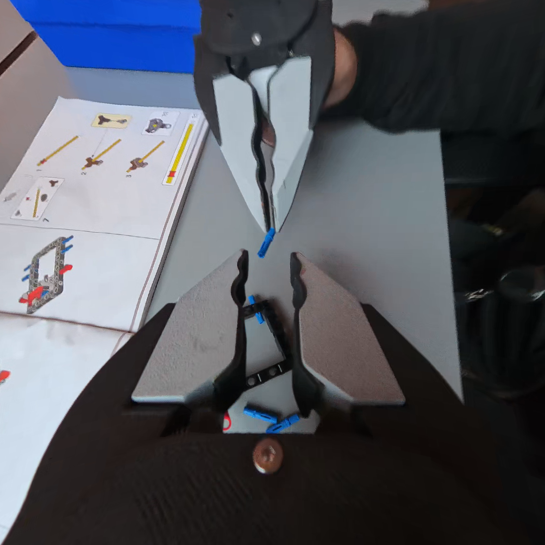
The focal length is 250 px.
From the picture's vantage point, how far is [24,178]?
271 mm

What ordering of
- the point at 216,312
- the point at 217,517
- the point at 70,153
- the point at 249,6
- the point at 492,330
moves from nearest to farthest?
the point at 217,517 < the point at 216,312 < the point at 249,6 < the point at 492,330 < the point at 70,153

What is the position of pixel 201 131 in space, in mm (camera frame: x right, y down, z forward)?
(-81, -159, 291)

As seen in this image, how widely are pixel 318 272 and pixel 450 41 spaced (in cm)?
28.1

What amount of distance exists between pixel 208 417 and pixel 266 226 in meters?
0.132

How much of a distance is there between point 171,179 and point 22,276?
15.8cm

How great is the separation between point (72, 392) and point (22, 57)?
496 millimetres

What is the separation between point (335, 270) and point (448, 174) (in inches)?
8.12

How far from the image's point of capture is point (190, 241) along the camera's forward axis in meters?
0.237

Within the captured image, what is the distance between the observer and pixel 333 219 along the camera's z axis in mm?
240

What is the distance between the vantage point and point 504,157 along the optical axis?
11.93 inches

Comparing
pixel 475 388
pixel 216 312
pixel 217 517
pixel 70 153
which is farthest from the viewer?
pixel 70 153

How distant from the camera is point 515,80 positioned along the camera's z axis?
0.249 m

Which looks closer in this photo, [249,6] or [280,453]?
[280,453]

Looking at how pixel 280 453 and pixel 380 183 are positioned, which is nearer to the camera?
pixel 280 453

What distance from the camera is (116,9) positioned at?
285mm

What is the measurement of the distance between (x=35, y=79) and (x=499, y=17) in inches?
21.22

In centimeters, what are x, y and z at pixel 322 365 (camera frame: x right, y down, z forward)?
(1.4, 2.6, 7.2)

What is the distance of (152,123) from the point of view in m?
0.299

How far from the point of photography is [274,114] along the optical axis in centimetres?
16.0

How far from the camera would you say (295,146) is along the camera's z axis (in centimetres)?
15.8

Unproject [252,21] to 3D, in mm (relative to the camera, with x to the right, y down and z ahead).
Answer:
(-12, -150, 156)
